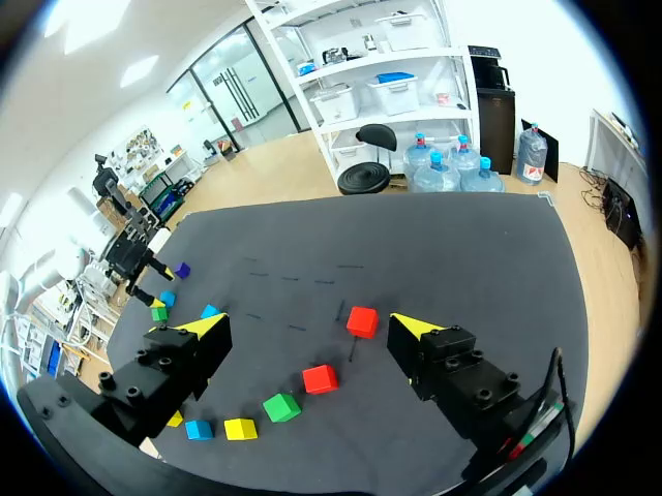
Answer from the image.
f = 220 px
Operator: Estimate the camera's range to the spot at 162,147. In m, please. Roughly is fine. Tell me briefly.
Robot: Measured from the camera, the spot at 162,147 is 3.48 m away.
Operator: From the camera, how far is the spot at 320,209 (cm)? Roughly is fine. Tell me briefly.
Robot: From the lens, the spot at 320,209 is about 48 cm away.
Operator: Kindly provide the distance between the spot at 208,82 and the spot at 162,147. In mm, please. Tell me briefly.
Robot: The 3D distance between the spot at 208,82 and the spot at 162,147 comes to 1668 mm.
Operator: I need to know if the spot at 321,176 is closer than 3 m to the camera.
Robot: Yes
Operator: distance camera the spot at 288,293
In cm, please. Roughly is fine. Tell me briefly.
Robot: The spot at 288,293 lies at roughly 36 cm from the camera.
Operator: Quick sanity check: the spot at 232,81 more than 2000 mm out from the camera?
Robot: Yes
